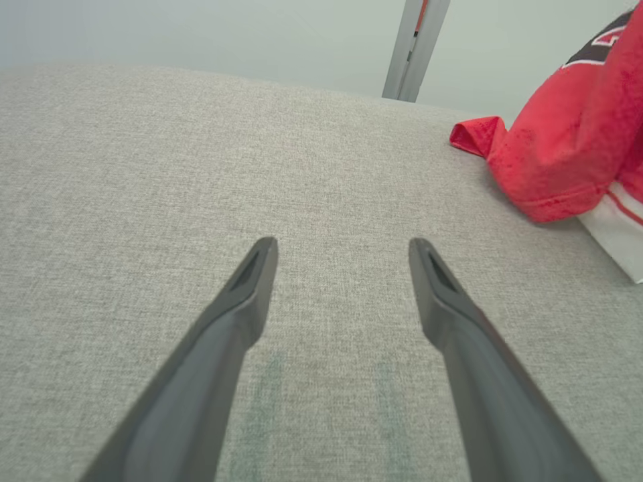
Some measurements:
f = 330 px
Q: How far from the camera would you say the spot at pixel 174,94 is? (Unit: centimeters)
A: 29.9 centimeters
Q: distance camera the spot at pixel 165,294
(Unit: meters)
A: 0.157 meters
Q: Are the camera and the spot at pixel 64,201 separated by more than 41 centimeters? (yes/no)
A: no
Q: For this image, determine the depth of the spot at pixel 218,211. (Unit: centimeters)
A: 19.7 centimeters
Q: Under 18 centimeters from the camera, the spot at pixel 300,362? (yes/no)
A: yes
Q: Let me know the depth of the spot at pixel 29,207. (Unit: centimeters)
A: 18.0 centimeters
